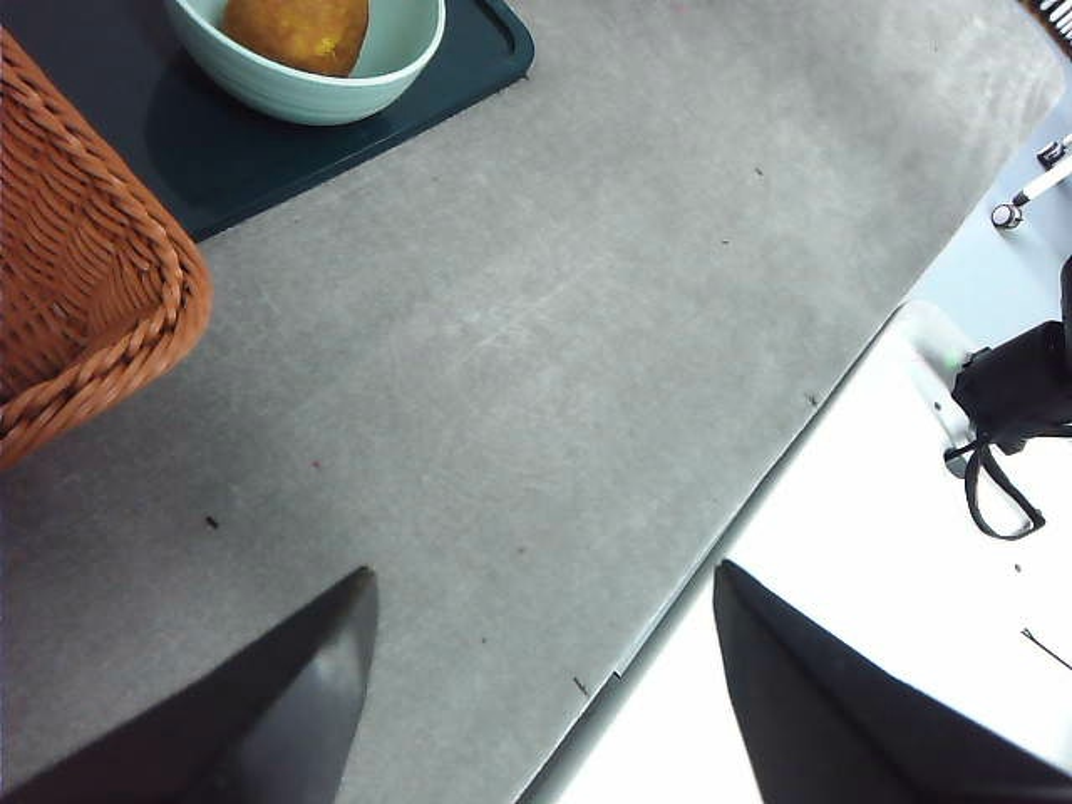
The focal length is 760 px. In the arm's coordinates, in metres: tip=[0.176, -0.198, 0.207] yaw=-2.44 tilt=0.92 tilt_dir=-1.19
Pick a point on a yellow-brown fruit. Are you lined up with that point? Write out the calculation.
Yellow-brown fruit: pixel (298, 27)
Going straight down, the gripper lands at: (361, 715)
Offset right in the picture ~ -0.065 m
Offset up in the picture ~ 0.263 m
Picture right, in the arm's axes = (cos(yaw), sin(yaw)) = (cos(-2.44), sin(-2.44)) = (-0.764, -0.645)
Picture up, in the arm's axes = (-sin(yaw), cos(yaw)) = (0.645, -0.764)
Move = offset right * picture right + offset up * picture up = -0.065 * (-0.764, -0.645) + 0.263 * (0.645, -0.764) = (0.219, -0.159) m
Goal = tip + move = (0.176, -0.198) + (0.219, -0.159) = (0.395, -0.357) m
Length of the move = sqrt(0.219**2 + (-0.159)**2) = 0.271 m
Lined up (within 0.02 m)? 0.271 >= 0.02, so no
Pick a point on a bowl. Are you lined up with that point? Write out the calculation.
Bowl: pixel (320, 92)
Going straight down, the gripper lands at: (361, 715)
Offset right in the picture ~ -0.052 m
Offset up in the picture ~ 0.233 m
Picture right, in the arm's axes = (cos(yaw), sin(yaw)) = (cos(-2.44), sin(-2.44)) = (-0.764, -0.645)
Picture up, in the arm's axes = (-sin(yaw), cos(yaw)) = (0.645, -0.764)
Move = offset right * picture right + offset up * picture up = -0.052 * (-0.764, -0.645) + 0.233 * (0.645, -0.764) = (0.190, -0.144) m
Goal = tip + move = (0.176, -0.198) + (0.190, -0.144) = (0.366, -0.342) m
Length of the move = sqrt(0.190**2 + (-0.144)**2) = 0.238 m
Lined up (within 0.02 m)? 0.238 >= 0.02, so no
